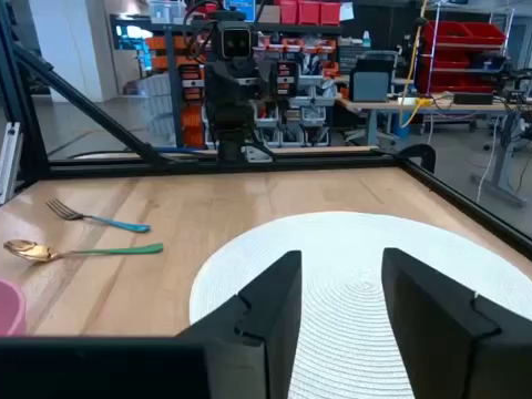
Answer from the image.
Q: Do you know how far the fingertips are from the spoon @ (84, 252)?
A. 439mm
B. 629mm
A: A. 439mm
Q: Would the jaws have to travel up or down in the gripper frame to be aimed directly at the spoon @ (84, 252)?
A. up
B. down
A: B. down
